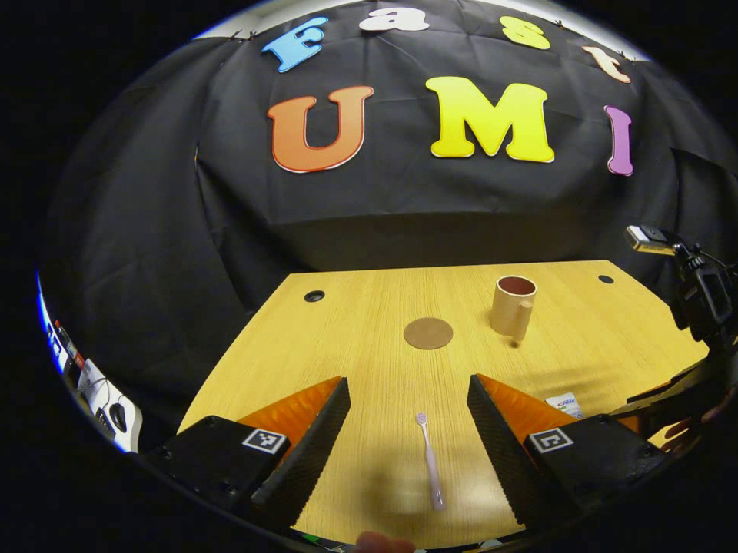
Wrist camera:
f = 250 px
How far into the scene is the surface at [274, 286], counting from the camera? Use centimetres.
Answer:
83.7
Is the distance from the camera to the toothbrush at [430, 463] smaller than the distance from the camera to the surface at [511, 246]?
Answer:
yes
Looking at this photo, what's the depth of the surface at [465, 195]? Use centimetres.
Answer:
61.5
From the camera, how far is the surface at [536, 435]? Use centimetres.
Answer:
5.5
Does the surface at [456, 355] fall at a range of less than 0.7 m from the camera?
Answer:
yes
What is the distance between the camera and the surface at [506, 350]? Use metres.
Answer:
0.336
